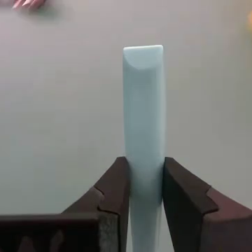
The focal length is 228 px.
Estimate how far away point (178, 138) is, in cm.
25.8
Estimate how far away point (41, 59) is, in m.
0.267
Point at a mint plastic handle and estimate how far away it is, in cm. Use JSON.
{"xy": [143, 98], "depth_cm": 9.2}
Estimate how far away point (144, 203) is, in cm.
10.2
